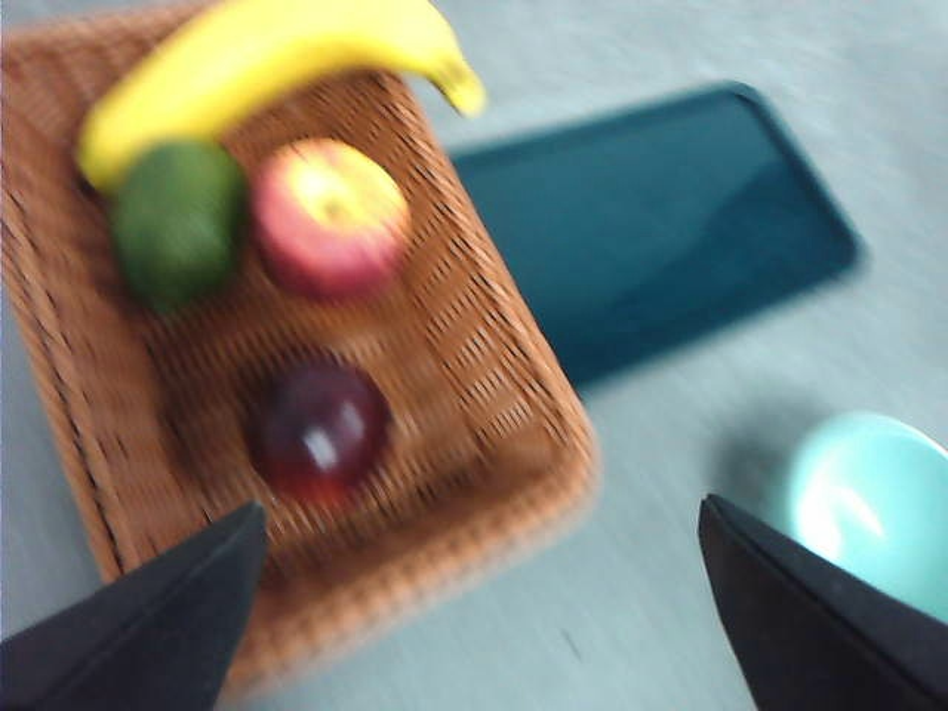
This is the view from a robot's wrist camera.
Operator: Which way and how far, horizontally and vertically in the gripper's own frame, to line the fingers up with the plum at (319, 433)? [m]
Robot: left by 0.066 m / down by 0.050 m
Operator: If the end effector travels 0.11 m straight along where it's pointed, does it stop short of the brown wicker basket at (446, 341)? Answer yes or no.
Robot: yes
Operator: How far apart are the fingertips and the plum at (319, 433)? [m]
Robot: roughly 0.157 m
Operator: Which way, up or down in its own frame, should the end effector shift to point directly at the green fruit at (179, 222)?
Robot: up
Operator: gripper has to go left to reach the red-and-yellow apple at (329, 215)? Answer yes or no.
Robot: yes
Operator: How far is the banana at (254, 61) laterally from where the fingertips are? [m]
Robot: left by 0.109 m
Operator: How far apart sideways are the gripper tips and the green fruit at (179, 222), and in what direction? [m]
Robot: left by 0.132 m
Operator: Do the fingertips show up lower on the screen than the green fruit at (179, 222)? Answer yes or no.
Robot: yes
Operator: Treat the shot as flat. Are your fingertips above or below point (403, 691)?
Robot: above
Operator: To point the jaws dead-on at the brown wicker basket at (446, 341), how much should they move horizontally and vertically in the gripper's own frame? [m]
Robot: left by 0.021 m / down by 0.042 m
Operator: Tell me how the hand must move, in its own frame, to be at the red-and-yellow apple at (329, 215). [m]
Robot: left by 0.069 m / up by 0.026 m / forward by 0.192 m
